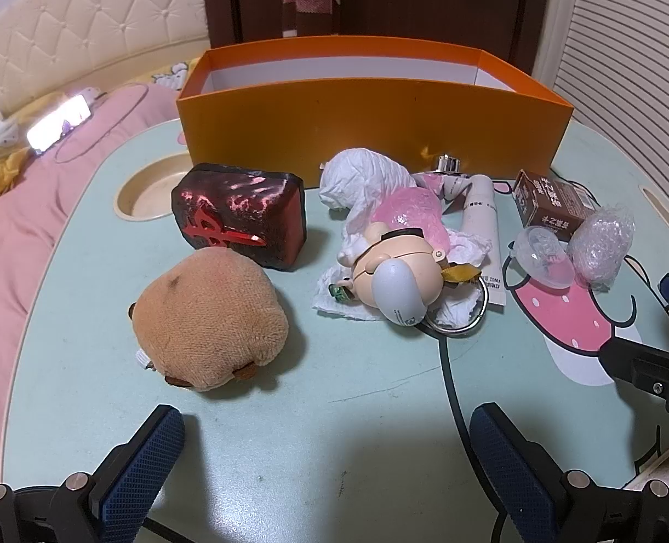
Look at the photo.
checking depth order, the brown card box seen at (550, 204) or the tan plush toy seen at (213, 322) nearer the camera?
The tan plush toy.
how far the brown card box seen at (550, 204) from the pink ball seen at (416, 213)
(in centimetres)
8.6 centimetres.
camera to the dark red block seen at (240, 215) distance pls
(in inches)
5.0 inches.
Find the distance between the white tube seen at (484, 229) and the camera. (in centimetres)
14.9 centimetres.
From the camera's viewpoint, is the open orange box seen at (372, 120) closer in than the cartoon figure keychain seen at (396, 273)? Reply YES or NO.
NO.
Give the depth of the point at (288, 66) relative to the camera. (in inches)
9.1 inches.
